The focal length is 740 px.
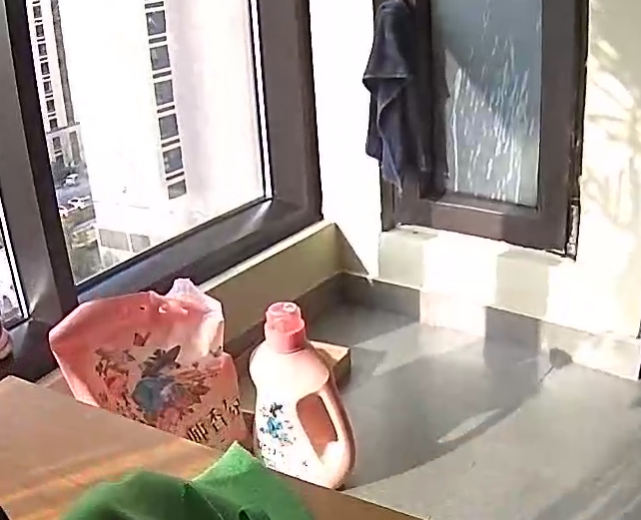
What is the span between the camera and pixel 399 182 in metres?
1.57

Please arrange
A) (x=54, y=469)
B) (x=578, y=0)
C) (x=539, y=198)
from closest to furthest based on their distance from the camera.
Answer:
(x=54, y=469), (x=578, y=0), (x=539, y=198)

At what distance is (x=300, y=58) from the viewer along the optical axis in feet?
5.28

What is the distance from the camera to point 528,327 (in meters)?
1.53

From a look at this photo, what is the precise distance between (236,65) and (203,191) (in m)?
0.31

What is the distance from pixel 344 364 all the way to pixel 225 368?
1.201ft

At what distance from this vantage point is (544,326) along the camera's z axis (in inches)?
59.34

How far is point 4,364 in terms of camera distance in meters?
1.12

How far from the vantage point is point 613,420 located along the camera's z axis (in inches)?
49.99

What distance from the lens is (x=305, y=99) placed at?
1648mm

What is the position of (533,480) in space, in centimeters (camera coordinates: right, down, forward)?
(34.8, 35.1, 113.6)

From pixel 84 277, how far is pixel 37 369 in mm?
244

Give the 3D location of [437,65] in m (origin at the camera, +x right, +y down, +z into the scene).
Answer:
(0.235, -0.411, 1.502)

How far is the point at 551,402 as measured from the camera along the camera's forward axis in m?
1.34

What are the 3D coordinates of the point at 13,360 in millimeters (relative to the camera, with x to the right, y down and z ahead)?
(-498, 145, 1127)

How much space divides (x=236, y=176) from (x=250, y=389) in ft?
2.00

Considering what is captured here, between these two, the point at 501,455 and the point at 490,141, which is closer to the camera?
the point at 501,455

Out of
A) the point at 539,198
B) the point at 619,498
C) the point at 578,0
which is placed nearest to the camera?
the point at 619,498

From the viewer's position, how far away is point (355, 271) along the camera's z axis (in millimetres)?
1757

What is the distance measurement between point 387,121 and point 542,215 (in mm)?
363

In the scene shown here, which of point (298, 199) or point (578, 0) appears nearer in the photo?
point (578, 0)

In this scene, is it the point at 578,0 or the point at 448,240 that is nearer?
the point at 578,0

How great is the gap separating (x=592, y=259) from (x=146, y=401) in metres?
0.88
